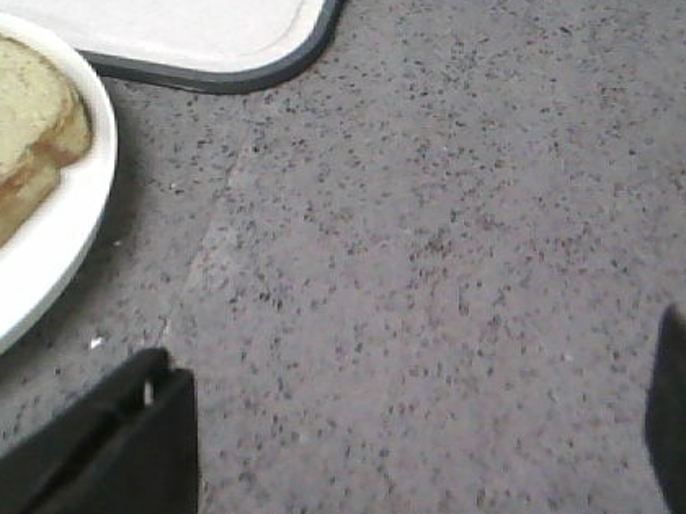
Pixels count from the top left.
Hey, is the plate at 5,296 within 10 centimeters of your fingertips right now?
No.
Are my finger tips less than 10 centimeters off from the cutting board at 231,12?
No.
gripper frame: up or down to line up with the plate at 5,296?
Down.
